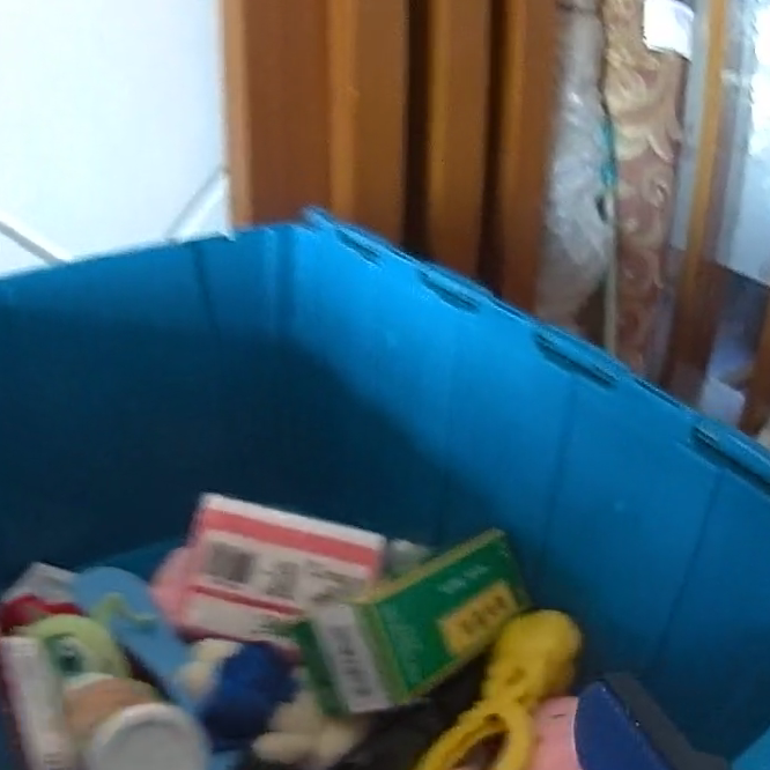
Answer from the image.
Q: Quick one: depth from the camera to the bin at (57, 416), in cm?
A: 60.4 cm
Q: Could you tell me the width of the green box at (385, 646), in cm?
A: 5.9 cm
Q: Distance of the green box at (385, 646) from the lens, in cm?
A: 33.3 cm
